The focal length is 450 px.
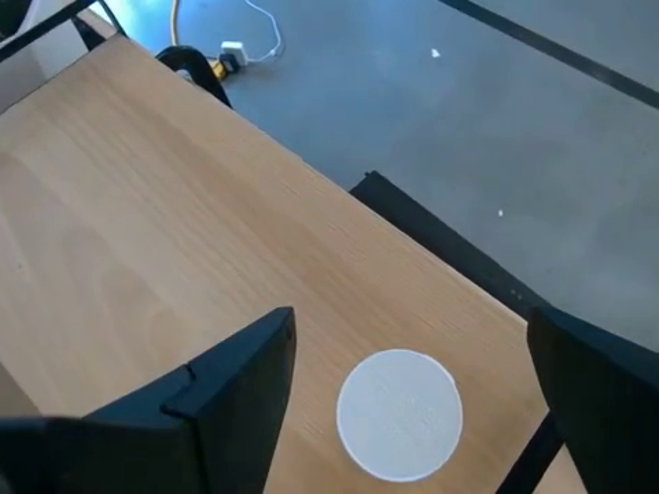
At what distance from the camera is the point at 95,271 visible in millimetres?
275

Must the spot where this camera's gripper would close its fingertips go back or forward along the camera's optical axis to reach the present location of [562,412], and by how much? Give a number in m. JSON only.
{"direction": "back", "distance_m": 0.021}

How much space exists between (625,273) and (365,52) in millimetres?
1209

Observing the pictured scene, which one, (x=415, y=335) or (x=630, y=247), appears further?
(x=630, y=247)

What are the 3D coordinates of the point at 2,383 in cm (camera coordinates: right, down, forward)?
(-28.0, 11.8, 41.2)

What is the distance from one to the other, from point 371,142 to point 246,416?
1520mm

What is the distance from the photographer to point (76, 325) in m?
0.26

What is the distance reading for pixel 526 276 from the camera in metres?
1.26

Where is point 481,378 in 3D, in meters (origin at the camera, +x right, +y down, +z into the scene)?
(0.077, 0.067, 0.219)

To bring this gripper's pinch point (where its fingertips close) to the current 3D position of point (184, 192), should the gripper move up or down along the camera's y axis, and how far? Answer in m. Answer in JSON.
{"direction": "up", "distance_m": 0.053}

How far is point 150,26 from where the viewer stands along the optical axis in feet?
6.21

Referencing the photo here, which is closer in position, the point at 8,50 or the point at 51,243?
the point at 51,243

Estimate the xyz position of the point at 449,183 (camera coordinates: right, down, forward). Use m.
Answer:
(0.395, -0.209, 1.429)

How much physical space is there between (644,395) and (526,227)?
138.4 centimetres

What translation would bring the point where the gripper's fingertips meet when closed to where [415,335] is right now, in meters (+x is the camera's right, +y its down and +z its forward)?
(0.023, 0.028, 0.125)

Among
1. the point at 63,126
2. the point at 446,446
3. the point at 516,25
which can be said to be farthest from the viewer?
the point at 516,25

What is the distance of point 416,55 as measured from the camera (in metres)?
1.68

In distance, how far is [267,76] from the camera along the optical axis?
5.683 ft

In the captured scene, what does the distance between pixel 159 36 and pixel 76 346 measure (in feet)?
6.29

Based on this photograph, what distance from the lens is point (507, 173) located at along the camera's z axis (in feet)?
4.63

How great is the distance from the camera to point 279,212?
0.902 feet

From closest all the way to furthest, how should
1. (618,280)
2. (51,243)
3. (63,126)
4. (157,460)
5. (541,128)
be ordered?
(157,460) < (51,243) < (63,126) < (618,280) < (541,128)

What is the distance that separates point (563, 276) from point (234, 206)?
122.2 centimetres

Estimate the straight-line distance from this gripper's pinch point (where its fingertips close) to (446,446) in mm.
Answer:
67

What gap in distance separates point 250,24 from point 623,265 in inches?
65.36

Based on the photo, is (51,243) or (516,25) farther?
(516,25)

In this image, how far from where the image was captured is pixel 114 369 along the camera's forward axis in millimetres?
248
